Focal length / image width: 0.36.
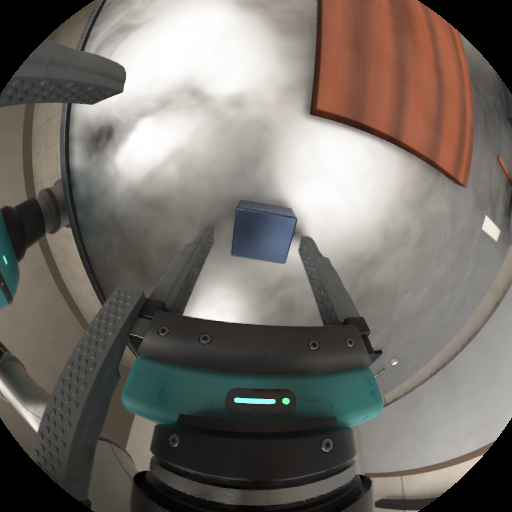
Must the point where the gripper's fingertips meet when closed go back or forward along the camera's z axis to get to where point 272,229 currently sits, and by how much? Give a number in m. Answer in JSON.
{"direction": "back", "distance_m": 0.021}

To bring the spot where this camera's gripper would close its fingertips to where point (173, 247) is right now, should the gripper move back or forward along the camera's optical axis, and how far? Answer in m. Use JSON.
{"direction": "forward", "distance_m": 0.024}

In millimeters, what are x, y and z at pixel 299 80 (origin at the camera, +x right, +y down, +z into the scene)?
(38, -152, 103)

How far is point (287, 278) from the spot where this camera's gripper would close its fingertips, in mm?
68

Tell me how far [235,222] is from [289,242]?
4.8cm

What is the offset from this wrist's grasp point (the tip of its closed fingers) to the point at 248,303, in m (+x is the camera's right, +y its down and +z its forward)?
(-0.011, 0.077, 0.063)

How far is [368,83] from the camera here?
0.080 m

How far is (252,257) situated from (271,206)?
4.8 cm

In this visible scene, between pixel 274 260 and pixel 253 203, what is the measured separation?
0.176 feet

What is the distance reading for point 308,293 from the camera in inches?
8.65

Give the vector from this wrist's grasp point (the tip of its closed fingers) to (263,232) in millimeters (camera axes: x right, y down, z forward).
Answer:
(5, -3, -20)

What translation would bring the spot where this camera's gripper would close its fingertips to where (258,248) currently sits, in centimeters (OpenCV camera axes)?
(0.1, 0.9, -1.2)

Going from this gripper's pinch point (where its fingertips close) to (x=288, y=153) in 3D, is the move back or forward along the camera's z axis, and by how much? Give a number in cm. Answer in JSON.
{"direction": "back", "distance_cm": 2.7}

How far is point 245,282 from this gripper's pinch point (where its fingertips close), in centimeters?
6.7

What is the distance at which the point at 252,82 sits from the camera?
0.348 ft

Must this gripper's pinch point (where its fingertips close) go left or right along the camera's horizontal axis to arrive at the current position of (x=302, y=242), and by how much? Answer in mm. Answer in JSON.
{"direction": "right", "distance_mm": 40}

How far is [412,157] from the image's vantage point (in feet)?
0.411

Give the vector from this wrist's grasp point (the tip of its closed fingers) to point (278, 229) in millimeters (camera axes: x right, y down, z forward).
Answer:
(17, -6, -22)

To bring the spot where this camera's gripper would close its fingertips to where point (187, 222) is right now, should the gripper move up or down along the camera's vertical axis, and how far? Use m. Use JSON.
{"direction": "up", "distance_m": 0.019}

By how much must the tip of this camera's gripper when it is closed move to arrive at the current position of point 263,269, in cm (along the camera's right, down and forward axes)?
(0.7, 3.1, 3.5)
